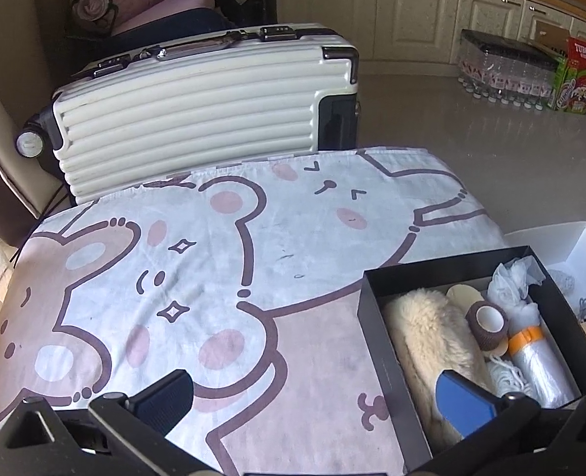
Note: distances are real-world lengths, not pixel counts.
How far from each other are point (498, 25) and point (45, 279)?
1.774 metres

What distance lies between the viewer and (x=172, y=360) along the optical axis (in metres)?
0.349

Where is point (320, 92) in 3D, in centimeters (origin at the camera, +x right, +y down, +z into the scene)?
(3.9, -22.4, 53.4)

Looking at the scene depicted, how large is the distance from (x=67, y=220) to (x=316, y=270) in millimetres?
416

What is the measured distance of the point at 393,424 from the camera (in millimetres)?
289

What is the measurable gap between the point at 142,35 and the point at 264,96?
0.324m

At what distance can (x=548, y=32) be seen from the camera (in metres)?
1.210

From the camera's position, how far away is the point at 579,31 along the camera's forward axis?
1.212 m

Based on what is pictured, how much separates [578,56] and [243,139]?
5.018ft

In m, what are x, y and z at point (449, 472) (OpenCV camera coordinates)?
(0.030, 0.044, 0.055)

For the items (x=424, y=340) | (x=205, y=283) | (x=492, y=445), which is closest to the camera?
(x=492, y=445)

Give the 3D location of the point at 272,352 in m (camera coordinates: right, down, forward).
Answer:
(-0.021, 0.112, 0.351)

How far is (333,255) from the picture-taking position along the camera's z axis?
44.0 centimetres

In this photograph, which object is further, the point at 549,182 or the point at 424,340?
the point at 549,182

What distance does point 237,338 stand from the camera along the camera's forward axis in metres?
0.365

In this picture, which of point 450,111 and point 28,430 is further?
point 450,111

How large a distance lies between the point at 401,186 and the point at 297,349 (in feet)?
1.013

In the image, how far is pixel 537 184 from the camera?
85.4 cm

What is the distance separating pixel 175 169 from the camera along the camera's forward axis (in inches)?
22.41

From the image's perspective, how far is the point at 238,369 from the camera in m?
0.339

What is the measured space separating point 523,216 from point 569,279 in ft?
0.739

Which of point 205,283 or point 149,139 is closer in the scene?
point 205,283

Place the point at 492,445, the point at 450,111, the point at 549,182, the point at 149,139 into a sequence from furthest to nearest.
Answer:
the point at 450,111 → the point at 549,182 → the point at 149,139 → the point at 492,445
